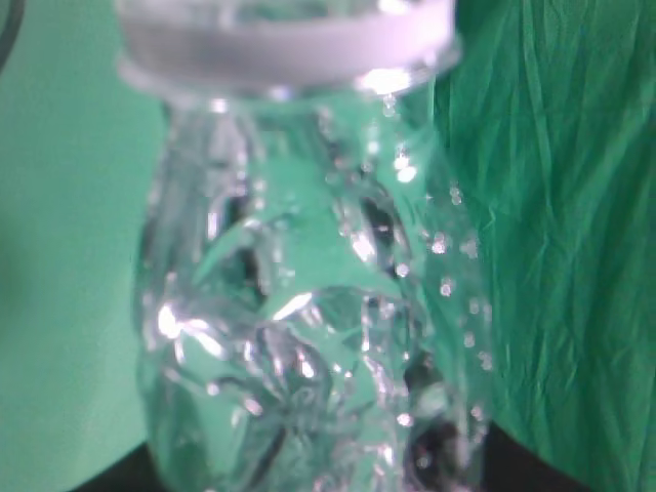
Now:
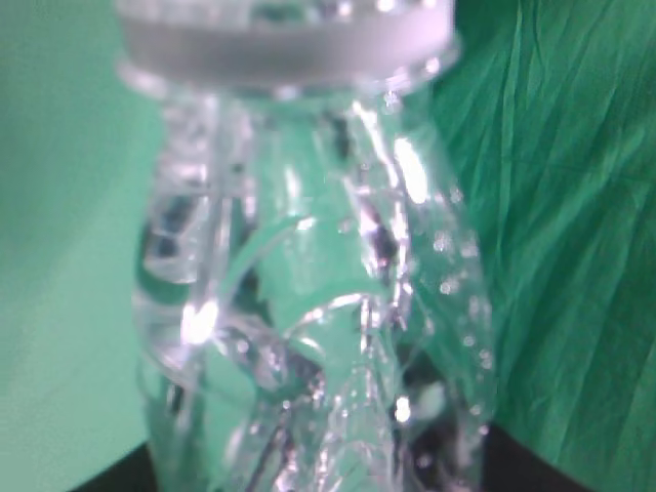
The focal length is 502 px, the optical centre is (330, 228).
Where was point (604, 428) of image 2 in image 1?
out of view
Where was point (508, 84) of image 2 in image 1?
[527, 38]
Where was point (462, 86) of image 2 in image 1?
[480, 51]
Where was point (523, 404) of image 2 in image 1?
[604, 359]
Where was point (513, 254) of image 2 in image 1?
[564, 208]
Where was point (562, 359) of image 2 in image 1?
[636, 306]
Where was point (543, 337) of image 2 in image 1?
[613, 287]
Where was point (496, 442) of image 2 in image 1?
on the gripper
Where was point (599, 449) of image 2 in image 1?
out of view
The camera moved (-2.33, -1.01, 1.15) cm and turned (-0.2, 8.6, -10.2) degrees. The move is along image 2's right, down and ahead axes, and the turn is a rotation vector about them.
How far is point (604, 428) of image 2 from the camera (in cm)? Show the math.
Same point in image 1: out of view, so can't triangulate
Estimated depth ≈ 36.3 cm
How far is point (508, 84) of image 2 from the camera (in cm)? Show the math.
Same point in image 1: (527, 38)
Lens distortion: small
Without the rotation = (527, 38) rotated by (0.2, -8.6, 10.2) degrees = (473, 75)
Disparity in x = 473 − 508 = -35 px
Pixels from centre = 473 − 330 = 143 px
Depth = (focal length × move right − pixels from centre × move ahead) ÷ disparity = (502 × (-2.33) − 143 × 1.15) ÷ (-35) = (-1169.66 − 164.45) ÷ (-35) = -1334.11 ÷ (-35) = 38.1 cm
